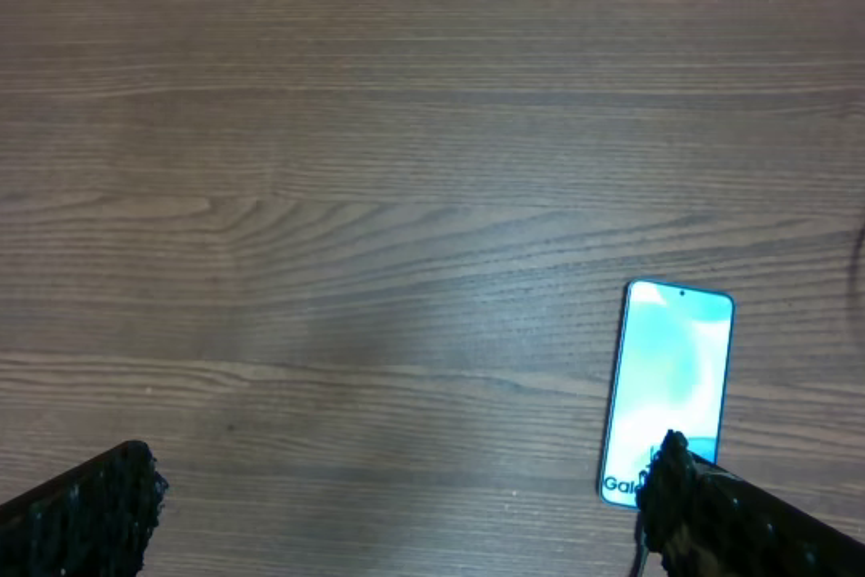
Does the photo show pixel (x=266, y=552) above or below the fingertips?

Below

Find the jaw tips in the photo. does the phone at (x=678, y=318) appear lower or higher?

Higher

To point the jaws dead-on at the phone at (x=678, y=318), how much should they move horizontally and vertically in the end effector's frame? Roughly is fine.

7 inches to the right, then 4 inches down

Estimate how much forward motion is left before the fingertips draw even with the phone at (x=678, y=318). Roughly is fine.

Roughly 10 inches

